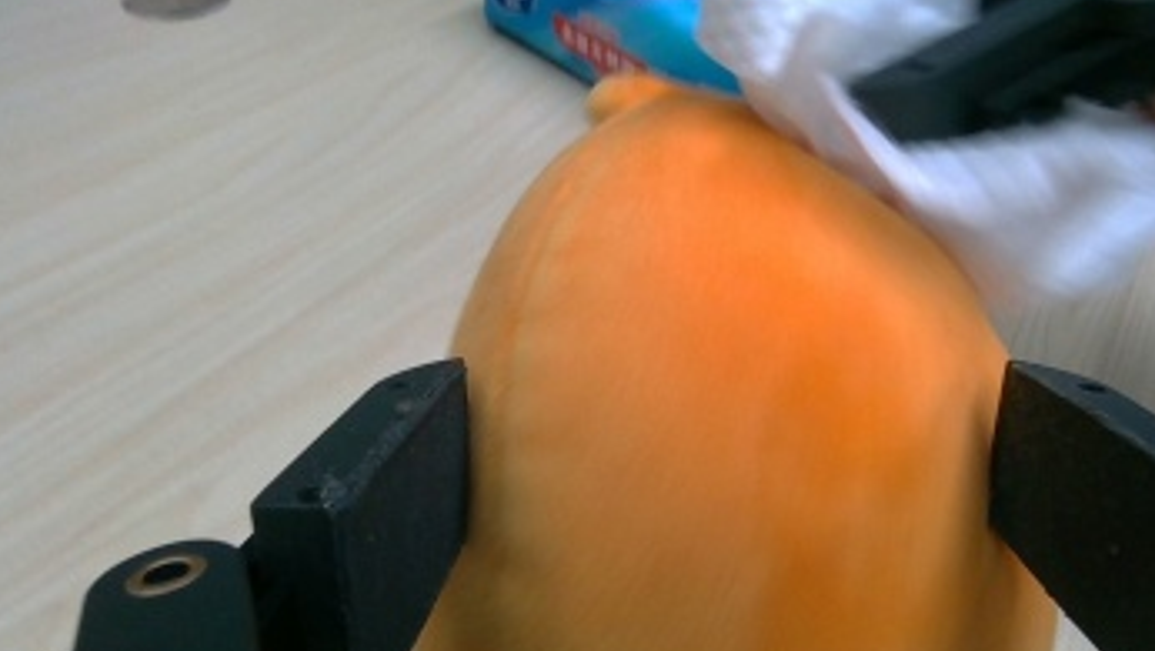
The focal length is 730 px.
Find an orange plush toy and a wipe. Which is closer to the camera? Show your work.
Orange plush toy: at (739, 585), depth: about 8.6 cm
Wipe: at (1053, 198), depth: about 12.0 cm
Depths: 8.6 < 12.0
Closer to the camera: orange plush toy
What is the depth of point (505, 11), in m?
0.354
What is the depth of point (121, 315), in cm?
23.0
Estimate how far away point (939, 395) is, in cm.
9.5
